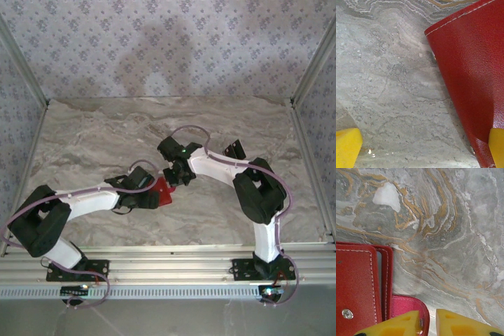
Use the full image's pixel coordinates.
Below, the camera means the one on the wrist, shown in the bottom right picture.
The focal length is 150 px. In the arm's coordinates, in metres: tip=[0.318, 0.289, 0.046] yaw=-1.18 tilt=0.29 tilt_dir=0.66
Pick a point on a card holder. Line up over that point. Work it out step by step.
Card holder: pixel (337, 283)
Spot straight below the gripper: (430, 296)
Offset right in the image: about -0.062 m
Offset up in the image: about 0.019 m
Image right, in the arm's axes = (cos(yaw), sin(yaw)) = (cos(-1.18), sin(-1.18)) = (0.381, -0.925)
Image up, in the arm's axes = (-sin(yaw), cos(yaw)) = (0.925, 0.381)
Move = offset right * image right + offset up * image up = -0.062 * (0.381, -0.925) + 0.019 * (0.925, 0.381) = (-0.006, 0.065) m
Goal = tip + move = (0.318, 0.289) + (-0.006, 0.065) = (0.312, 0.354) m
Distance to move = sqrt((-0.006)^2 + 0.065^2) = 0.065 m
Already lined up (within 0.02 m)? 0.065 >= 0.02, so no
